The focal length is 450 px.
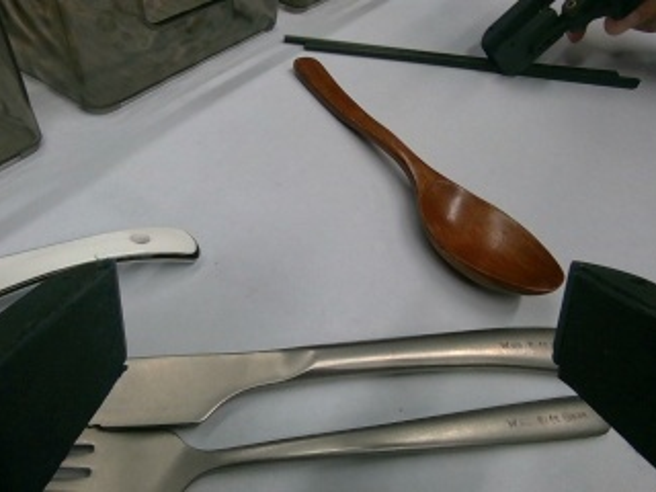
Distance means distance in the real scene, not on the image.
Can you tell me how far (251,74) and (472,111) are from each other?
0.131m

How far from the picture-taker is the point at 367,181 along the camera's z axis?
0.685 ft

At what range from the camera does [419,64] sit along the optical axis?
294 mm

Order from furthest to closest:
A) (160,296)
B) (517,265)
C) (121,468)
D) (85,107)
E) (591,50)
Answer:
(591,50) → (85,107) → (517,265) → (160,296) → (121,468)

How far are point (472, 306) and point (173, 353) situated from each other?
110 mm

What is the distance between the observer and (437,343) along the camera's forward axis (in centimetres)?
15.4

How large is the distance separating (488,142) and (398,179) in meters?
0.070

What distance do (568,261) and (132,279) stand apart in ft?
0.591

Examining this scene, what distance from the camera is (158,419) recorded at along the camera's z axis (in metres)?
0.121

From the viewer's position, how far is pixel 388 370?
0.145 meters

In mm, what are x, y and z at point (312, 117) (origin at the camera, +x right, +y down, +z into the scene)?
(-8, -67, 234)

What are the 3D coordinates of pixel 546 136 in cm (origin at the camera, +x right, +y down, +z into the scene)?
(12.5, -6.3, 26.4)

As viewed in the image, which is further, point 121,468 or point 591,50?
point 591,50

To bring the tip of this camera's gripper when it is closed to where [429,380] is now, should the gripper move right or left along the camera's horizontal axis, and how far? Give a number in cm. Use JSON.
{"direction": "right", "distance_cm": 3.1}

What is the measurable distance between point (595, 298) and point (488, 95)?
0.779 ft

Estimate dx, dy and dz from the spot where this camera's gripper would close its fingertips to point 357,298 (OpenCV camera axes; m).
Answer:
(0.008, 0.012, 0.051)

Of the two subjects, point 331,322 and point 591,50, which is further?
point 591,50

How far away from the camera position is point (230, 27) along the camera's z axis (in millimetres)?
252

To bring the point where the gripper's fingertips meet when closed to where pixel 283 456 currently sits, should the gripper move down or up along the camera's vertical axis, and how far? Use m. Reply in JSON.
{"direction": "down", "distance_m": 0.050}

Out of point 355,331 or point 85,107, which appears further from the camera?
point 85,107

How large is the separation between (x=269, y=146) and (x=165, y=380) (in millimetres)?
123

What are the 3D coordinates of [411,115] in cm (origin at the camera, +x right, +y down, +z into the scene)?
(4.6, -7.3, 25.2)

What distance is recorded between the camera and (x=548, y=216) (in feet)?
0.714

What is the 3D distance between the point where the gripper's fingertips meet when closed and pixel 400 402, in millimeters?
53

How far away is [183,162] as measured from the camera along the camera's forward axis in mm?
194

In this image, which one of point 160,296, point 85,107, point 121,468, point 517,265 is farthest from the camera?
point 85,107

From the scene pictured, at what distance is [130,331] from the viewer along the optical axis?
13.9cm
